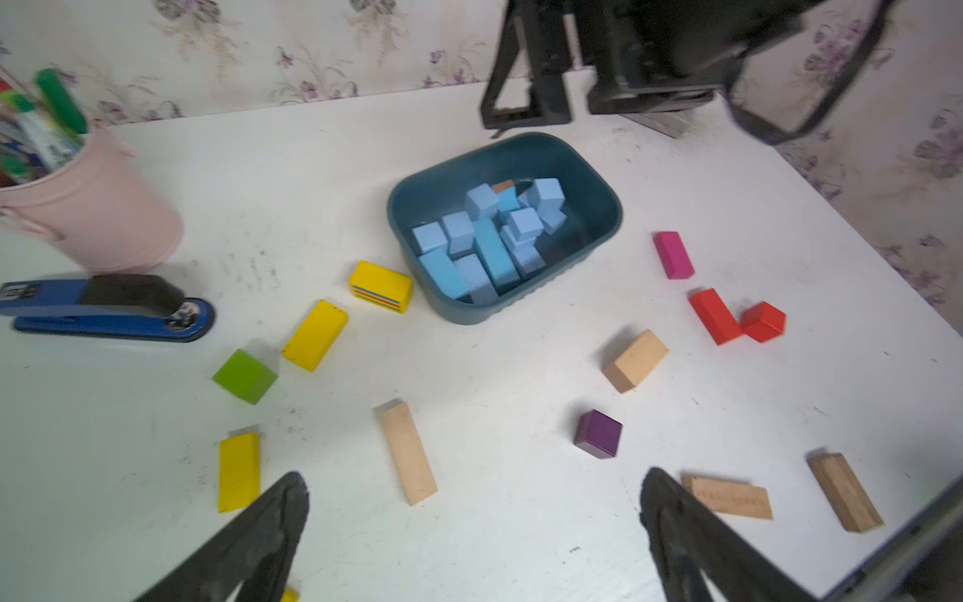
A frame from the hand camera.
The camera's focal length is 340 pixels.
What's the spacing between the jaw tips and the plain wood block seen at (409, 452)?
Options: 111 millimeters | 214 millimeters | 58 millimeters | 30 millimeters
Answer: 214 millimeters
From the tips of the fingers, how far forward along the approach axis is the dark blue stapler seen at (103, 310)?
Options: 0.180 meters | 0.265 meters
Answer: 0.180 meters
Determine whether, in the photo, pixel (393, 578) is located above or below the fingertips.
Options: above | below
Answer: below
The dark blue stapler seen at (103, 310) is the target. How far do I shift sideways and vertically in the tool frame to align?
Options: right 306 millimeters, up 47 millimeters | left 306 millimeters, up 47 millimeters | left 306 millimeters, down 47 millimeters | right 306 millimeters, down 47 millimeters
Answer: left 306 millimeters, down 47 millimeters
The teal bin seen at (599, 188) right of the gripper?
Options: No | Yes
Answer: Yes
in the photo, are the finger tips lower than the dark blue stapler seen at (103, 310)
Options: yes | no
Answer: yes
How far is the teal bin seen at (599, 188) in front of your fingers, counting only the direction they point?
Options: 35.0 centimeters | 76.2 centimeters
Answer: 35.0 centimeters
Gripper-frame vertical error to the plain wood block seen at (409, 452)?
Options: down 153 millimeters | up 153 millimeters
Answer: down 153 millimeters
